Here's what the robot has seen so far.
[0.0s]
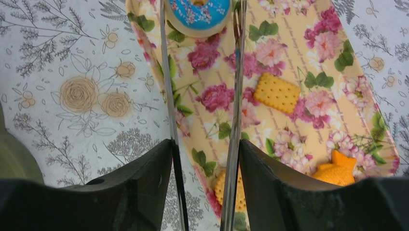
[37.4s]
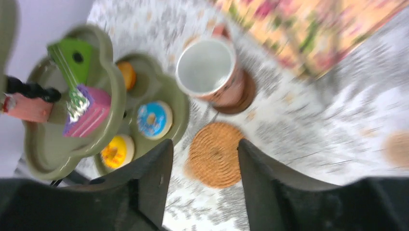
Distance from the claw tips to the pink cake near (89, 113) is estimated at 176mm.
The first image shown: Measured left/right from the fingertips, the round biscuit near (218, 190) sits 13mm to the right.
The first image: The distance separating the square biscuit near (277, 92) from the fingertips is 116mm.
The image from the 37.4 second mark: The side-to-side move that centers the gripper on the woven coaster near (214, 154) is 14mm to the right.
